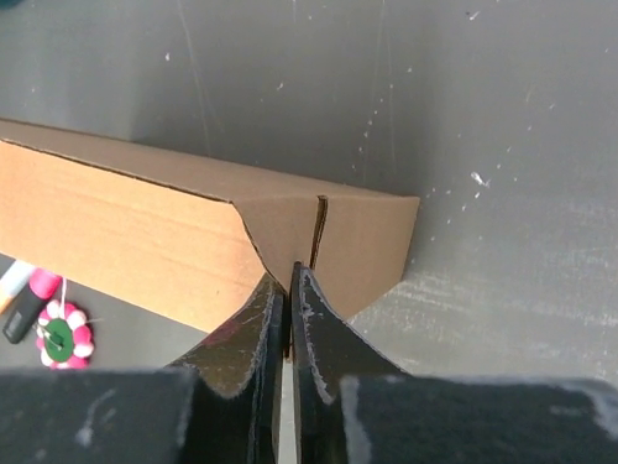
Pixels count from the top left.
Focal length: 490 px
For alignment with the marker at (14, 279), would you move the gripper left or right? left
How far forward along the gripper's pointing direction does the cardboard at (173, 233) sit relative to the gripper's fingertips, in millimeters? approx. 32 millimeters
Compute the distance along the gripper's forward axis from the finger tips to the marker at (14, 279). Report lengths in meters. approx. 0.175 meters
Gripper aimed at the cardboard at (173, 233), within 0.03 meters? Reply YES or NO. NO
